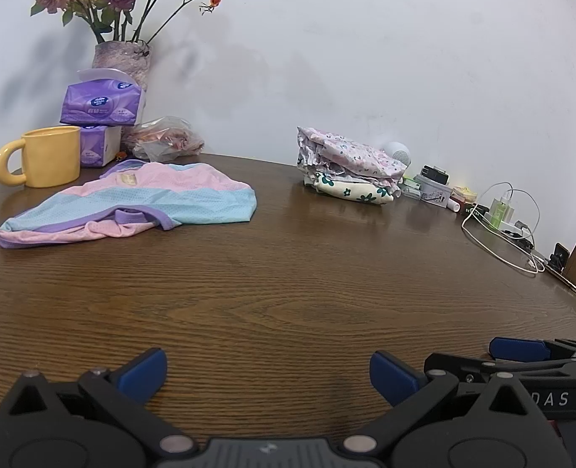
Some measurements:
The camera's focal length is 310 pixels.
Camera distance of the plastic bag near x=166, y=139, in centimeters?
Approximately 54.0 centimeters.
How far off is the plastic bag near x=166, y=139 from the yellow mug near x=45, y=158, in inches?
Approximately 9.8 inches.
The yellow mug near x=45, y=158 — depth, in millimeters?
Approximately 322 millimeters.
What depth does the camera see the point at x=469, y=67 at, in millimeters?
Approximately 746 millimeters.
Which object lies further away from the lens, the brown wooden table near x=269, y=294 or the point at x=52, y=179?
The point at x=52, y=179.
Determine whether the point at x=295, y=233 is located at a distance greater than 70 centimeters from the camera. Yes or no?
No.
